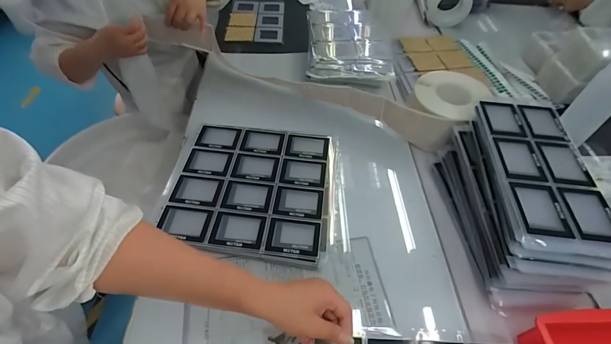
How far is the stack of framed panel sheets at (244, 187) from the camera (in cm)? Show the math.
Opposite edges: (165, 192), (327, 217)
True size ≈ 30.6 cm
Apparent size = sqrt((327 - 165)^2 + (217 - 192)^2) = 164 px
Focal length ≈ 310 px
Distance from the camera = focal length * true size / apparent size = 310 * 30.6 / 164 = 57.8 cm
